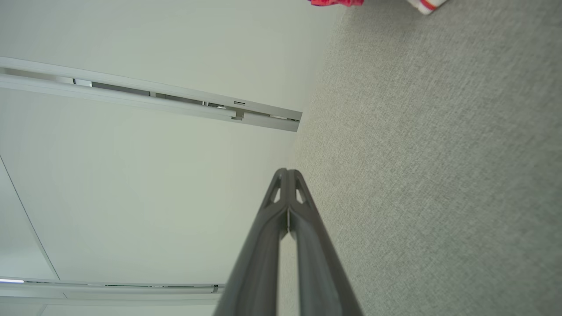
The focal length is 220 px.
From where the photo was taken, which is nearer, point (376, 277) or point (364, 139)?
point (376, 277)

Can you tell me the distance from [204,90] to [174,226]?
526mm

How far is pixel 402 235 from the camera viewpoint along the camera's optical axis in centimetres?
15.6

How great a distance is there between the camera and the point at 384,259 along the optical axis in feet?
0.552

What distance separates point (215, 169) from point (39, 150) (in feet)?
1.640

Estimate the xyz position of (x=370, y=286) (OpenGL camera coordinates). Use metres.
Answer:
(0.074, -0.107, -0.179)

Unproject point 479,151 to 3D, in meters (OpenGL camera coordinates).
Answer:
(0.107, 0.004, -0.115)

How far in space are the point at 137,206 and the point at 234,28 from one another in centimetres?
65.3

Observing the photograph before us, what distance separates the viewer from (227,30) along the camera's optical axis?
0.564m

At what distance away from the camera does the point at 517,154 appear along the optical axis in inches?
3.88

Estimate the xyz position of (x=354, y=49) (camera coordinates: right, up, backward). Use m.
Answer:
(0.084, 0.124, -0.246)

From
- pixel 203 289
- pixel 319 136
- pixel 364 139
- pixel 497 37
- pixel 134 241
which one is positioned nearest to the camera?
pixel 497 37

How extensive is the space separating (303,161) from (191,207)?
0.596 metres

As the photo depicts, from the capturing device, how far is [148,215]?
76.8 centimetres

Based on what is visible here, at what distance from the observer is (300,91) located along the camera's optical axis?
0.677 metres

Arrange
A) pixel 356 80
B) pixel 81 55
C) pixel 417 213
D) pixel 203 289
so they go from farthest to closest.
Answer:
pixel 203 289 > pixel 81 55 > pixel 356 80 > pixel 417 213

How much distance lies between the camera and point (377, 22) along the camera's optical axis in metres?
0.212

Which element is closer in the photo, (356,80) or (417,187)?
(417,187)

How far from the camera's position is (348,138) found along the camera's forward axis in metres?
0.231

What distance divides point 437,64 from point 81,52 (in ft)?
2.459

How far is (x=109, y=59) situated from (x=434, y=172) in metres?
0.730

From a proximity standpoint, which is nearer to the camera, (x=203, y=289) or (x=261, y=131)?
(x=261, y=131)

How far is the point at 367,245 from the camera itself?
0.613 ft
